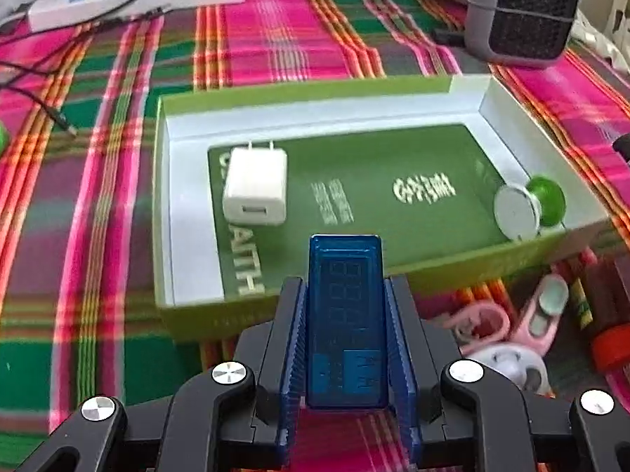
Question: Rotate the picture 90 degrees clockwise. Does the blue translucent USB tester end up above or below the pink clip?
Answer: above

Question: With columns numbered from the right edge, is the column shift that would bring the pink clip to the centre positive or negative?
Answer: positive

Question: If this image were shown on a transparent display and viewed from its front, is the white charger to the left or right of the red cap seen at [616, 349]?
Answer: left

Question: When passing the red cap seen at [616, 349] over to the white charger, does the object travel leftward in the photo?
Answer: yes

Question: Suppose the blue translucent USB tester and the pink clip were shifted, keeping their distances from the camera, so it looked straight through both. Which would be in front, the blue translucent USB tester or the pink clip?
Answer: the blue translucent USB tester

